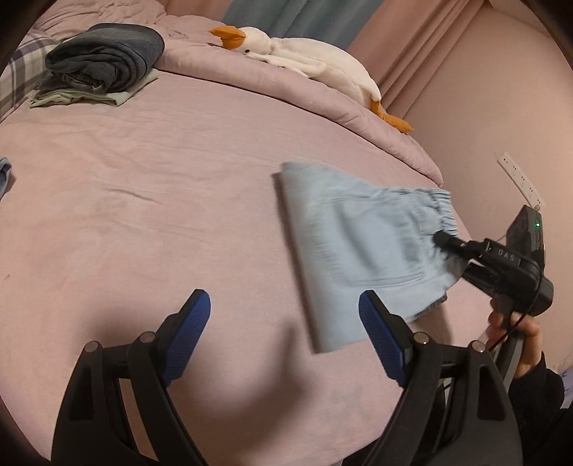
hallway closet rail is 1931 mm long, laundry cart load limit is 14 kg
Query: How much distance separates the camera from the point at x=175, y=180? [mm] Reply in plain English.
Result: The point at x=175, y=180 lies at roughly 195 millimeters from the camera.
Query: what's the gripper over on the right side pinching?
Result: light-blue fabric
Query: Estimate the true distance between the point at x=384, y=169 and the folded light-blue pants at x=358, y=244. [mm] Reply in plain English.
Result: The distance separating the point at x=384, y=169 and the folded light-blue pants at x=358, y=244 is roughly 414 millimeters.
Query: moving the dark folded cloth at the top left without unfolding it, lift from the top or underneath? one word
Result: underneath
Query: Which one is deeper in the image, the point at x=245, y=287 or the point at x=373, y=223? Reply in plain English.
Result: Measured from the camera, the farther of the point at x=373, y=223 and the point at x=245, y=287 is the point at x=373, y=223.
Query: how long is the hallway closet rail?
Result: 1931 mm
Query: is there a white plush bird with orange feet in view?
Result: yes
Query: From this vantage point, how far off is the folded light-blue pants at x=358, y=244? [mm] Reply in plain English.
Result: In this image, the depth of the folded light-blue pants at x=358, y=244 is roughly 198 millimeters.
